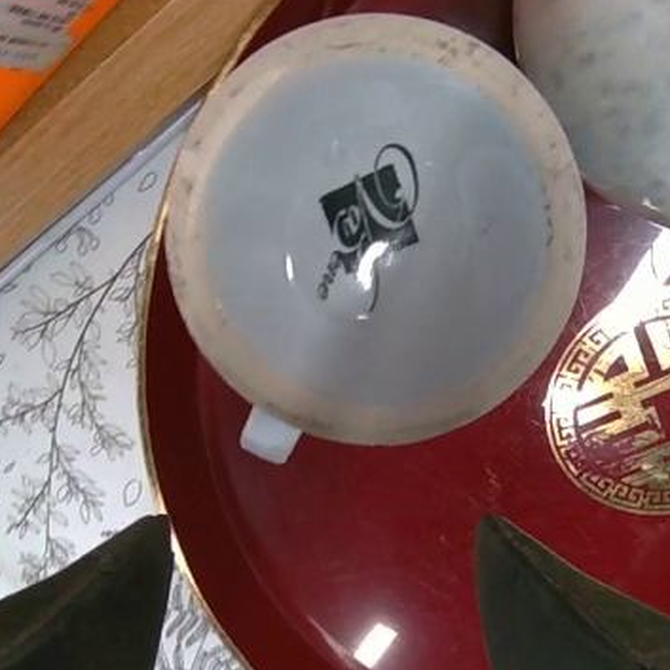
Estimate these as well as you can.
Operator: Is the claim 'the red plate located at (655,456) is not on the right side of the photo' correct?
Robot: no
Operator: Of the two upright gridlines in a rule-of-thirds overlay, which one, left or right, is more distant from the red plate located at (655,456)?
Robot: left
